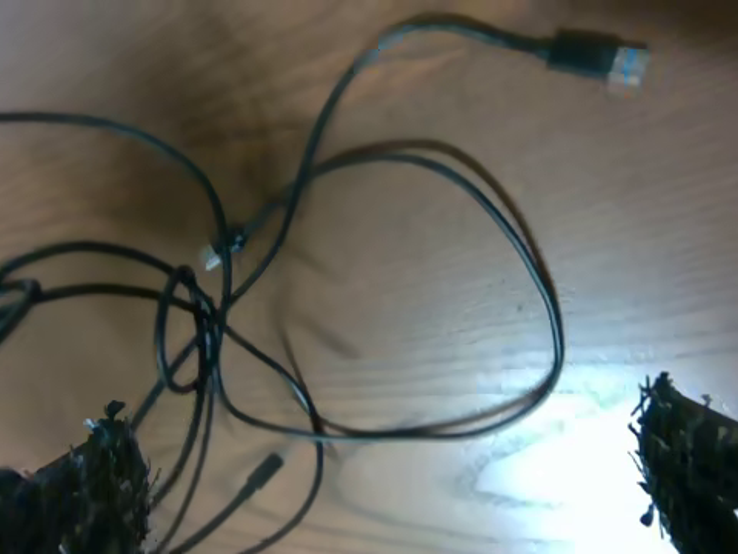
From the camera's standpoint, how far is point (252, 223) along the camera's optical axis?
31.7cm

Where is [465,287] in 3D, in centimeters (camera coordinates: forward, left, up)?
(26.2, -5.1, -0.5)

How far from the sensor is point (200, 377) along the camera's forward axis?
36.4 centimetres

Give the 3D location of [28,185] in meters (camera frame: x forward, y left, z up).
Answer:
(0.416, 0.285, 0.077)

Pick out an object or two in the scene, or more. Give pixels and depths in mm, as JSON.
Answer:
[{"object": "crossing", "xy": [219, 253], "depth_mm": 334}]

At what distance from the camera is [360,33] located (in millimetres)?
261

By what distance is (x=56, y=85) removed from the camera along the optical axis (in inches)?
14.84

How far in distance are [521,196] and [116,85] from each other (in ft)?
0.952

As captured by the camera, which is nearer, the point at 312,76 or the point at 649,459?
the point at 649,459

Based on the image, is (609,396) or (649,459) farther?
(609,396)

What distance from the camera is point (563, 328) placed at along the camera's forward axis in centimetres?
24.4

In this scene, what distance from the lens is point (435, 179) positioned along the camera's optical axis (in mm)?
258

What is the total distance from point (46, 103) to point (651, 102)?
0.414 m

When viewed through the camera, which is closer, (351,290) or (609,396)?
(609,396)

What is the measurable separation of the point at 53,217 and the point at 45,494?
407 millimetres

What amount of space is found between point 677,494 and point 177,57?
1.132 feet

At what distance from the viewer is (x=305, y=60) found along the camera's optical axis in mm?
279

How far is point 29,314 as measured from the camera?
1.476 feet
